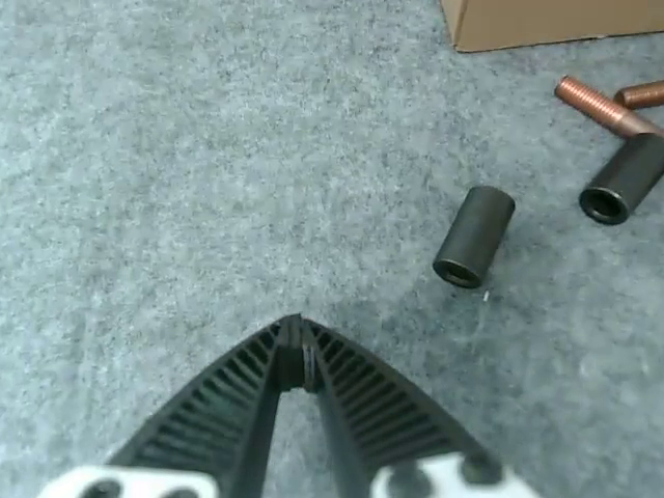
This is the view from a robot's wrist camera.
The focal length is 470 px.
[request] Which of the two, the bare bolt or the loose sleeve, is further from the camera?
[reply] bare bolt
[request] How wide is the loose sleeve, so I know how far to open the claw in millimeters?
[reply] 17
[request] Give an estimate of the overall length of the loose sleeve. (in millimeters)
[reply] 37
